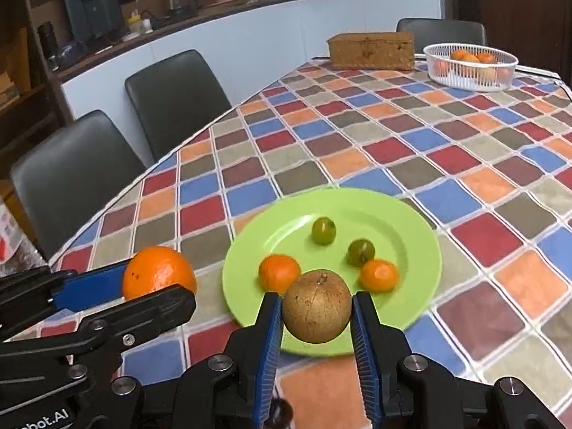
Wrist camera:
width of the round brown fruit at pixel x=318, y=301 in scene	24 millimetres.
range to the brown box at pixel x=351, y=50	881 millimetres.
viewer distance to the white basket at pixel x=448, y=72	694 millimetres.
